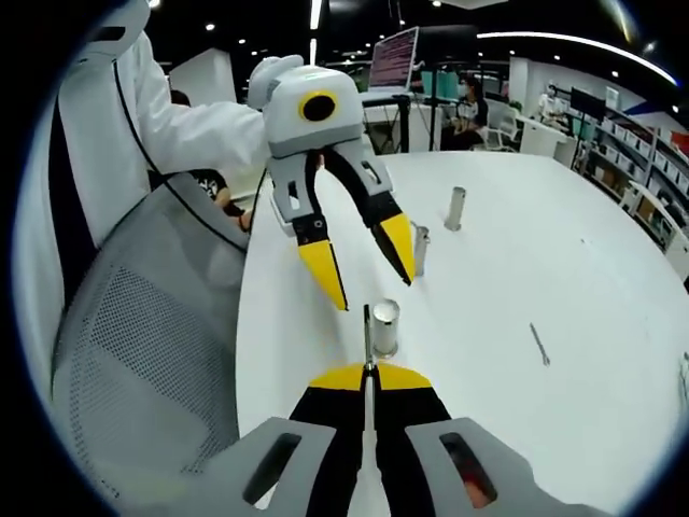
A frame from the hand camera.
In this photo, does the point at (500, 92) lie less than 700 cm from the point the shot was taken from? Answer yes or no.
Yes.

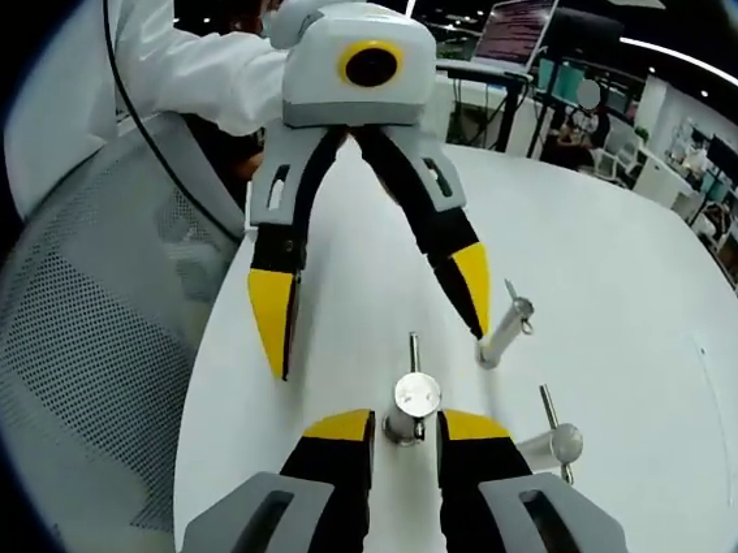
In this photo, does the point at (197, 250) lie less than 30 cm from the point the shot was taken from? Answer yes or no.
Yes.

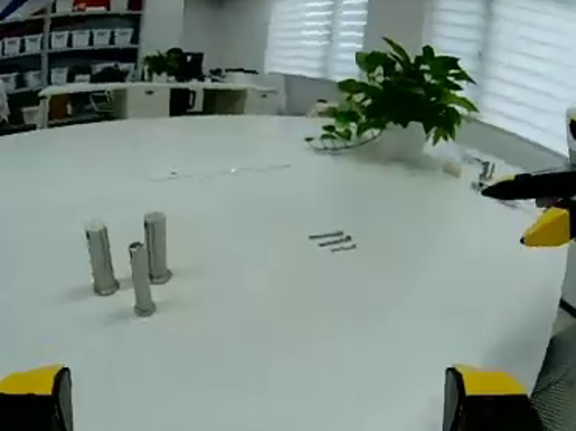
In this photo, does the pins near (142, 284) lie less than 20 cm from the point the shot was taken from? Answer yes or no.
No.

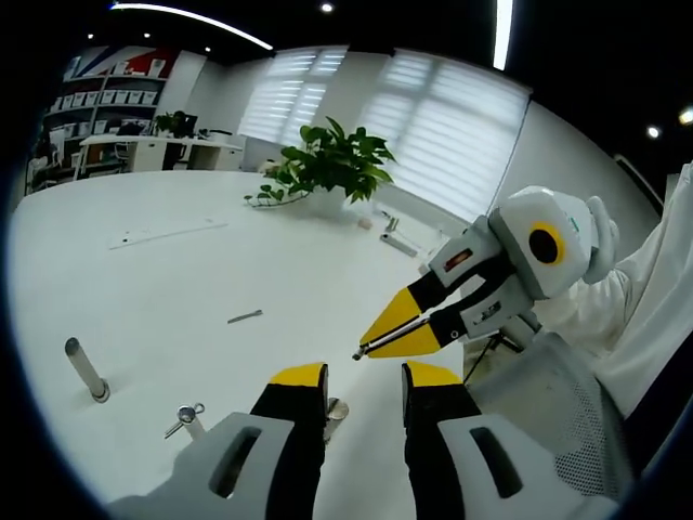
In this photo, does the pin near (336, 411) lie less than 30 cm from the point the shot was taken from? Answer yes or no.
Yes.

